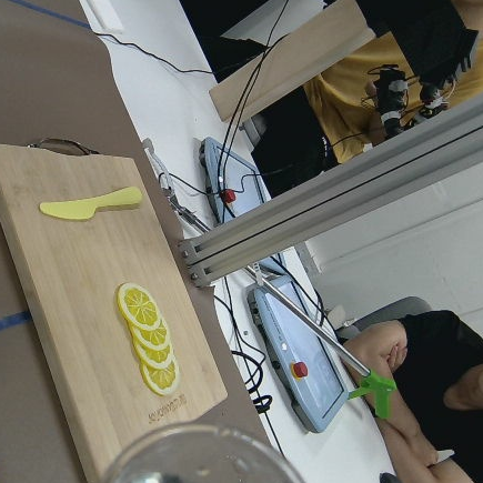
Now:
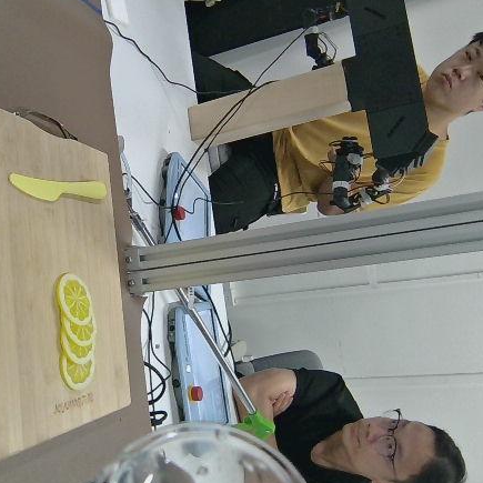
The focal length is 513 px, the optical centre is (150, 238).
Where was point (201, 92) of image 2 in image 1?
[217, 71]
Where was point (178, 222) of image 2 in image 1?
[230, 205]
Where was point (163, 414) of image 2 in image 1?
[268, 399]
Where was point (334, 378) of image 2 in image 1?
[446, 316]
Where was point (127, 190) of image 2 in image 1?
[168, 188]
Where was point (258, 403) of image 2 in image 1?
[370, 363]
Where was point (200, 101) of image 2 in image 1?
[219, 80]
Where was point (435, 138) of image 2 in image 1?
[475, 33]
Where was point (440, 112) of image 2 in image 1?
[476, 10]
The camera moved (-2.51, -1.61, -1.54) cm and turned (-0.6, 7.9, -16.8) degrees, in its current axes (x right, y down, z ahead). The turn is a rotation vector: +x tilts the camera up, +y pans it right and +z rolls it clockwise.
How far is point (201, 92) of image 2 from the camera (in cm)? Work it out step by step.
In image 1: (217, 71)
Lens distortion: small
With the camera's turn undone = (217, 71) rotated by (0.6, -7.9, 16.8) degrees = (193, 84)
Parallax in x = 193 − 201 = -8 px, too small to triangulate
Estimated depth ≈ 154.1 cm
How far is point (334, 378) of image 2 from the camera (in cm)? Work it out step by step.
In image 1: (446, 316)
Lens distortion: small
With the camera's turn undone = (446, 316) rotated by (0.6, -7.9, 16.8) degrees = (327, 373)
Parallax in x = 327 − 334 = -7 px, too small to triangulate
Estimated depth ≈ 142.8 cm
